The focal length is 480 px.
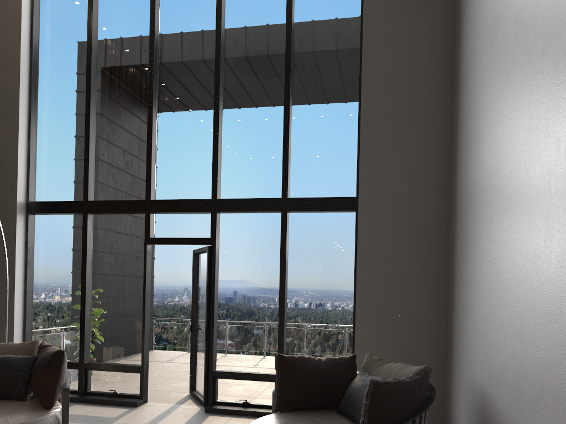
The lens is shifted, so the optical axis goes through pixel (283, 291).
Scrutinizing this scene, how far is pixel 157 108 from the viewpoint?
6032mm

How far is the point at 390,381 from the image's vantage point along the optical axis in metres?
3.20

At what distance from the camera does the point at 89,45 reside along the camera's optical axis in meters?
6.11

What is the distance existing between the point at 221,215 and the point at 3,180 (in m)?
2.87

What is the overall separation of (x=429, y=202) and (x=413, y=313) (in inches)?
46.5

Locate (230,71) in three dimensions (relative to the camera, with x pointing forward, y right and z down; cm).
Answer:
(584, -63, -265)

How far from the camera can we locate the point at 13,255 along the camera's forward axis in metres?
6.13

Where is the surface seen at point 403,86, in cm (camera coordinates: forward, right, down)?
(517, 129, -218)

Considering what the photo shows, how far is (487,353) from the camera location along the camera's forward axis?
313 centimetres

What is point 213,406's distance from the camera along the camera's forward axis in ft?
18.7

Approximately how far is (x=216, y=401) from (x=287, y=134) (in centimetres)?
325

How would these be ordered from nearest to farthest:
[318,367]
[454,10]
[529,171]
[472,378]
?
[529,171], [472,378], [318,367], [454,10]

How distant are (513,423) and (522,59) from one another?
1.87 meters

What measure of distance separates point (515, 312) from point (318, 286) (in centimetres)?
322

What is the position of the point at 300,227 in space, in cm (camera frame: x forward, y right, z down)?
(566, 20, -74)

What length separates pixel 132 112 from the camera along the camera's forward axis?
6.10 m

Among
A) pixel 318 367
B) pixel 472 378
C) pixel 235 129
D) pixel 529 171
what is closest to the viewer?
pixel 529 171

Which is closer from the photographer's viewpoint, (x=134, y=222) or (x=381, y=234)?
(x=381, y=234)

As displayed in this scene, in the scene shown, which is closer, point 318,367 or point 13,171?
point 318,367

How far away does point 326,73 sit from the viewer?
18.4 feet

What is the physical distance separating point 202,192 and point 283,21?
2.23 meters

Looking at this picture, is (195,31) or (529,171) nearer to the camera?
(529,171)

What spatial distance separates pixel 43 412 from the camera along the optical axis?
4.02m
